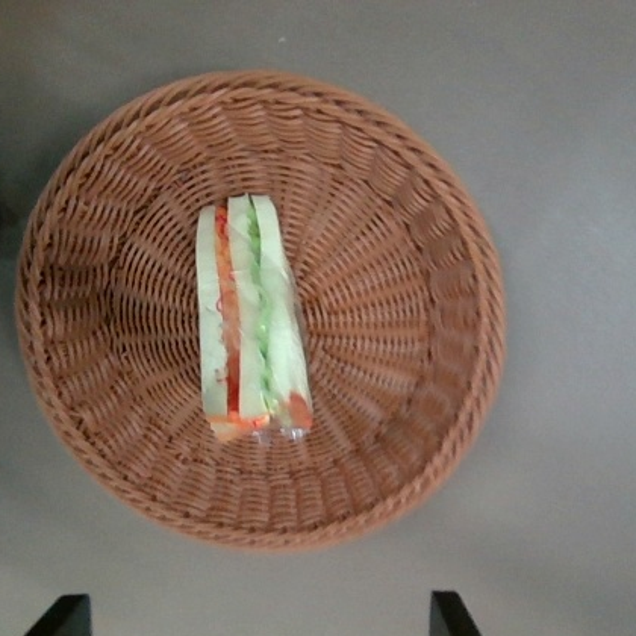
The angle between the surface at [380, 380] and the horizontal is 3 deg.
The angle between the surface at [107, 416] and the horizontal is 55 deg.
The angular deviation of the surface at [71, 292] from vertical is 33 deg.
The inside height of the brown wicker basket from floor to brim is 1.7 inches.
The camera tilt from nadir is 12 deg.
